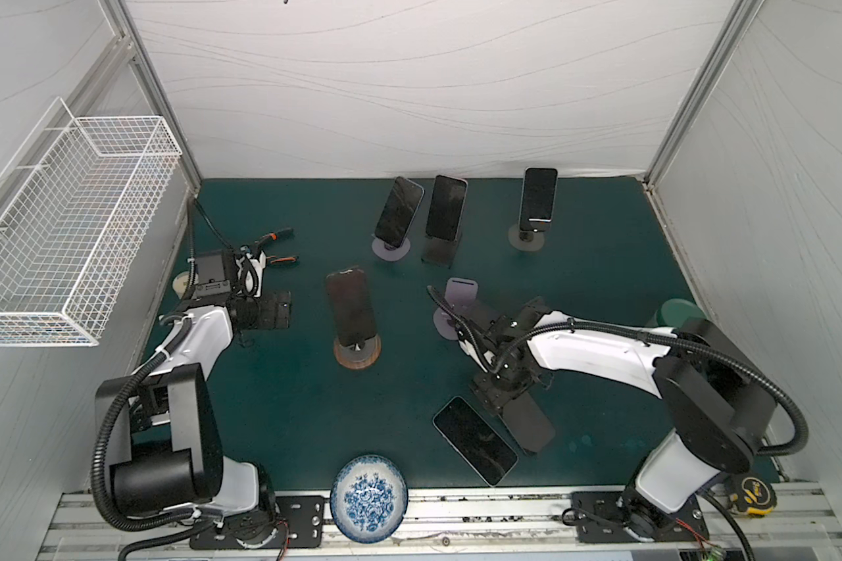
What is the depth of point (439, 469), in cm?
80.1
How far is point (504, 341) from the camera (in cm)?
65.2
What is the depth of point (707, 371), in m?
0.525
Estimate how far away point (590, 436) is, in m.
0.840
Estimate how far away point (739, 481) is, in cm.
76.6
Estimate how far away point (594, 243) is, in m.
1.129
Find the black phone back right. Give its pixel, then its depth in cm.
(537, 199), 102.0 cm
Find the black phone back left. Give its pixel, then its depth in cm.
(404, 200), 101.3 cm
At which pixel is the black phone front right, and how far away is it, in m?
(455, 419), 0.849 m
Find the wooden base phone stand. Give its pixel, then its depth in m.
(362, 356), 0.930 m
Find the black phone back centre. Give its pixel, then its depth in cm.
(445, 212), 104.0 cm
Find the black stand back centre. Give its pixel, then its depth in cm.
(439, 252), 111.1 cm
